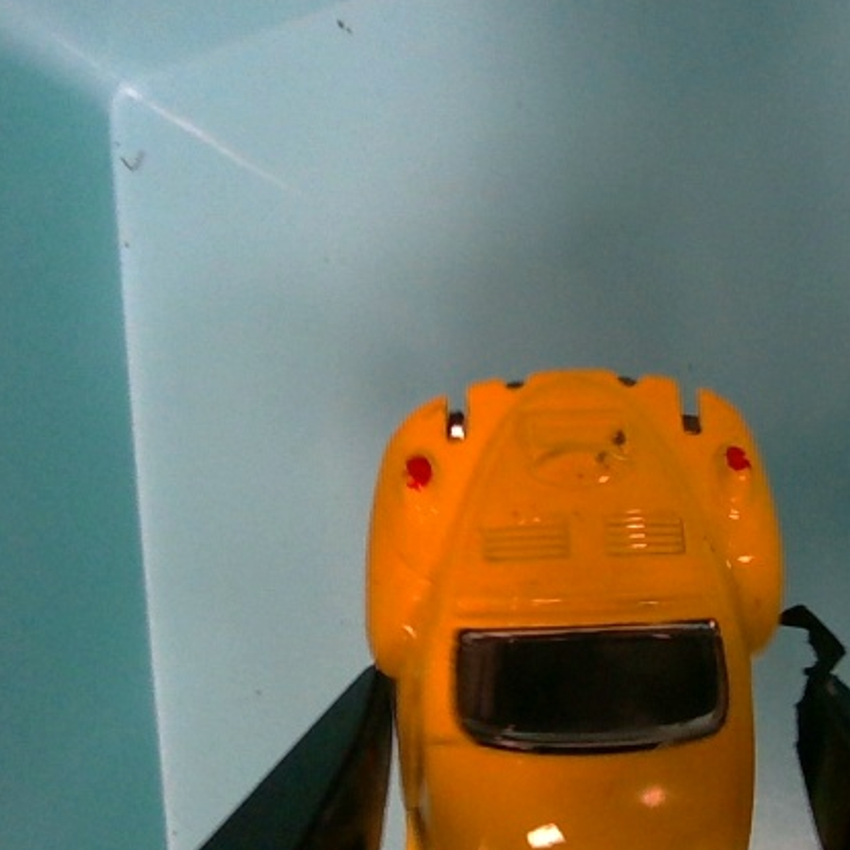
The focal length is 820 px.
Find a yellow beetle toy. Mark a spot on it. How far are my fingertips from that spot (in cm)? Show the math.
Where the fingertips would meet: pixel (576, 671), depth: about 10.2 cm
Yellow beetle toy: pixel (571, 672), depth: about 7.9 cm
Forward = object depth - fingertip depth = 7.9 - 10.2 = -2.3 cm
Right of the fingertips: about -0.2 cm
Down from the fingertips: about -0.5 cm
Total distance = sqrt(forward^2 + right^2 + down^2) = sqrt((-2.3)^2 + (-0.2)^2 + (-0.5)^2) = 2.4 cm
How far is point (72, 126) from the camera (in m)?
0.198
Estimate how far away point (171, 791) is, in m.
0.199
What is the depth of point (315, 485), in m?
0.189
